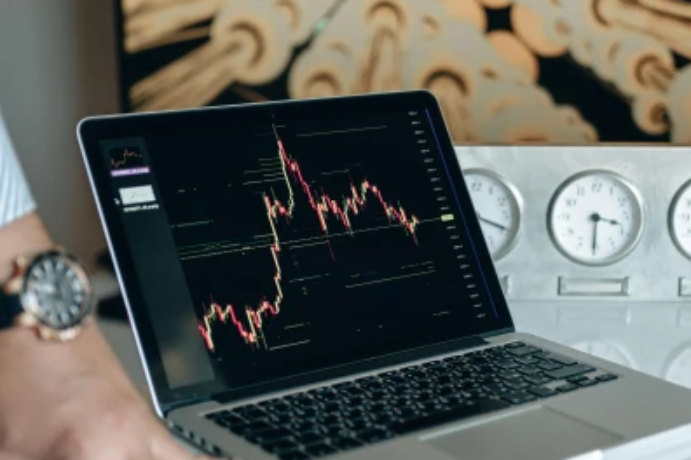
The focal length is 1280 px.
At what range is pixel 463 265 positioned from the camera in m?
1.10

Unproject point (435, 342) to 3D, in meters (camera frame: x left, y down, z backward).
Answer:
(-0.07, 0.09, -1.05)

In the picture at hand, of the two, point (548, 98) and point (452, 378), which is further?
point (548, 98)

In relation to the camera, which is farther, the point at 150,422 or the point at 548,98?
the point at 548,98

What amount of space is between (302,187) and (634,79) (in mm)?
594

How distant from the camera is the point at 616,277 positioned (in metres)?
1.24

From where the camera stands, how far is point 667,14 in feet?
4.80

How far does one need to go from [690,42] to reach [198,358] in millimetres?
788

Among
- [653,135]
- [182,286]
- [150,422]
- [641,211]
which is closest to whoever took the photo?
[150,422]

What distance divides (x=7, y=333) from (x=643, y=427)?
0.43 meters

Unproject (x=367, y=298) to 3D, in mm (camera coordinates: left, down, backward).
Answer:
(-18, 56, -1038)

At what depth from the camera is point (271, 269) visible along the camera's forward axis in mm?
1010

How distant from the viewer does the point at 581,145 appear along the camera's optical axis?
4.06ft

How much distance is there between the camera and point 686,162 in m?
1.22

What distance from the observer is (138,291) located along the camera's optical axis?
942 mm

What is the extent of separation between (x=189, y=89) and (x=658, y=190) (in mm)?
690

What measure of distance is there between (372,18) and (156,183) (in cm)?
69

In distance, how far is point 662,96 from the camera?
4.87 ft

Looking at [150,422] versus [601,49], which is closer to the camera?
[150,422]

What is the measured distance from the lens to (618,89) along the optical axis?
1.51 meters

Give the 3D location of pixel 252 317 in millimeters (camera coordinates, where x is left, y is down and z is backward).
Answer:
(71, 68, -977)

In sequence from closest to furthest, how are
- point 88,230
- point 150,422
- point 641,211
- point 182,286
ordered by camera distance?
point 150,422, point 182,286, point 641,211, point 88,230

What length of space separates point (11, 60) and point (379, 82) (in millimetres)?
600
